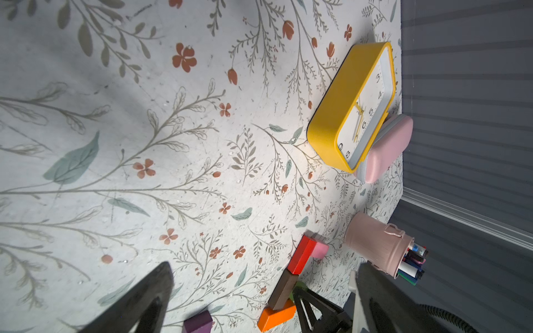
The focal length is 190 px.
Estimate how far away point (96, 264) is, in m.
0.13
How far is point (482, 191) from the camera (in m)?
0.54
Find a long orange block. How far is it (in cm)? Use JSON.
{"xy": [273, 318], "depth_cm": 30.4}
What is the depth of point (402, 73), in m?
0.43
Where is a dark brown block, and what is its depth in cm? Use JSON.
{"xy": [287, 280], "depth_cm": 30.1}
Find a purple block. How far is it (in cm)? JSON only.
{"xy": [193, 323], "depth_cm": 20.2}
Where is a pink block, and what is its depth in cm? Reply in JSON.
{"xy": [321, 247], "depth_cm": 34.2}
